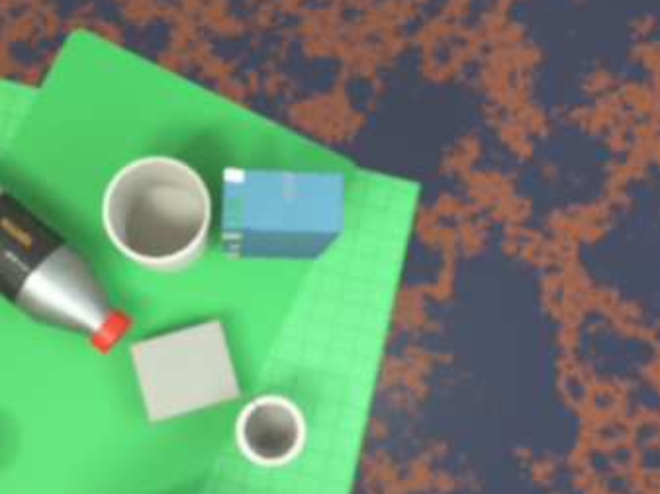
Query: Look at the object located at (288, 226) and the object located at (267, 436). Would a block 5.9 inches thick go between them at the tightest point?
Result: No
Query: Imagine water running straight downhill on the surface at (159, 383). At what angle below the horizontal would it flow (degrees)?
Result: Approx. 0°
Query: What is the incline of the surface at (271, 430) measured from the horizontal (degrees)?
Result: Approx. 0°
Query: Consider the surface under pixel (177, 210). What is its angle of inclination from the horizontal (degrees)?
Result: Approx. 0°
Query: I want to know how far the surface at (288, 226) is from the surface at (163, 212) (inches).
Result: Approx. 6.7 inches
